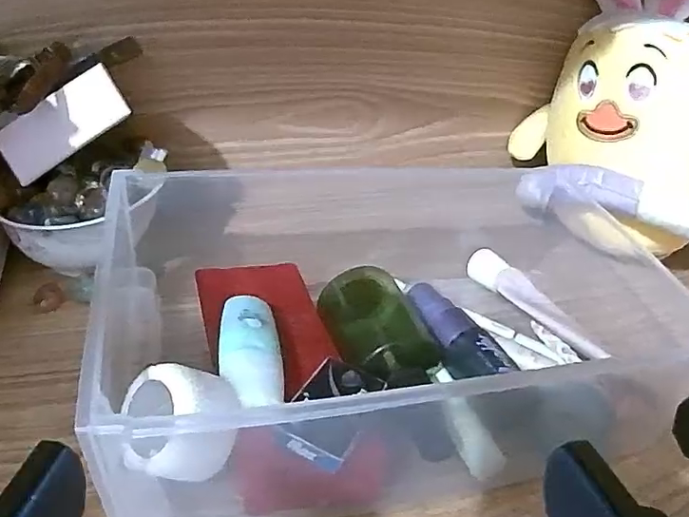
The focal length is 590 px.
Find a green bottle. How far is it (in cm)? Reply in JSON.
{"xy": [373, 317], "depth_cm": 26.2}
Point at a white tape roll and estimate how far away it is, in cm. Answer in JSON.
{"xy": [174, 422], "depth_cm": 16.0}
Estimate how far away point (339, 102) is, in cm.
40.2
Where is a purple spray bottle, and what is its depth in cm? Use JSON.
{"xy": [459, 336], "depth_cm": 26.0}
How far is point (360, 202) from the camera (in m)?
0.31
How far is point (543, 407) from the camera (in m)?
0.20
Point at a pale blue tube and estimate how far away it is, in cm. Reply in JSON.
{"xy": [255, 351], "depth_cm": 22.5}
